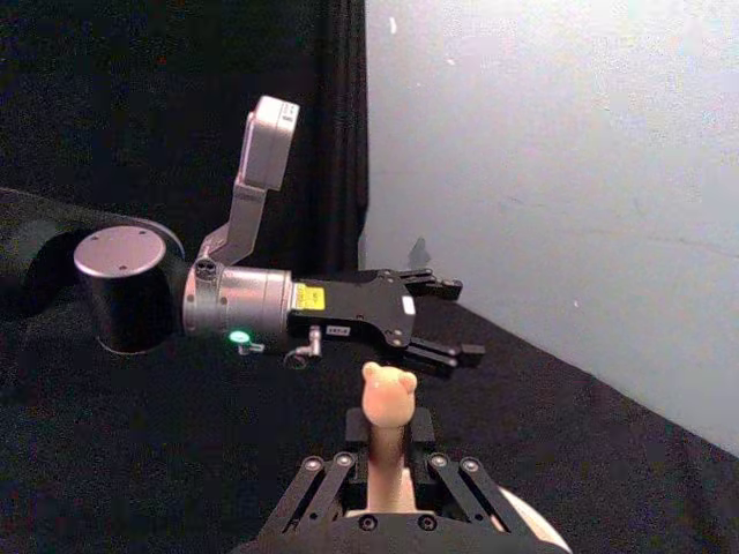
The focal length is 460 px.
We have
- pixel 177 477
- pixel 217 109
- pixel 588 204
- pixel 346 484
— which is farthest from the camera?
pixel 217 109

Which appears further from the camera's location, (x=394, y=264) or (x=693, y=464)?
(x=394, y=264)

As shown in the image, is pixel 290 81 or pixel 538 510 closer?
pixel 538 510

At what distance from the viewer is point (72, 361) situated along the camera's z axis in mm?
509

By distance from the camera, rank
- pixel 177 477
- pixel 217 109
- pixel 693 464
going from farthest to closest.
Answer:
1. pixel 217 109
2. pixel 693 464
3. pixel 177 477

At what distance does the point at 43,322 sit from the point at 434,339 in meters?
0.523

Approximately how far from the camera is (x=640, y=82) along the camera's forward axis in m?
0.453

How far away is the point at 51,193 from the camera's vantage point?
31.66 inches

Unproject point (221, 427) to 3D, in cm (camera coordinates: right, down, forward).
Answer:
(-13.3, 13.8, 41.5)

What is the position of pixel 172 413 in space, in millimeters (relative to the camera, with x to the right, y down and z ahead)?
(-184, 130, 429)

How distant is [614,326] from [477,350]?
25.9 centimetres

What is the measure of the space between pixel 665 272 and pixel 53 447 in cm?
58.4

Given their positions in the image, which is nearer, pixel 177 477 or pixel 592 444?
pixel 177 477

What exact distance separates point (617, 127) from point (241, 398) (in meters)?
0.484

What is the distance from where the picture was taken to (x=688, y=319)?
1.436 ft

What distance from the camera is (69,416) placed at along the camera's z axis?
417 millimetres

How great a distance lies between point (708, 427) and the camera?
432 mm

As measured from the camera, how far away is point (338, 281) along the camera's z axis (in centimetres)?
84.5

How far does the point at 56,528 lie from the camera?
0.302 meters

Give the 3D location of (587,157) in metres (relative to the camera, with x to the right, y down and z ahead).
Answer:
(0.251, -0.136, 0.515)

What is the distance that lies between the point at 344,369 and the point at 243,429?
0.477ft

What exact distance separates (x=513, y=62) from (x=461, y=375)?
0.410 meters

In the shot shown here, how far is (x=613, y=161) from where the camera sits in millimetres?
488
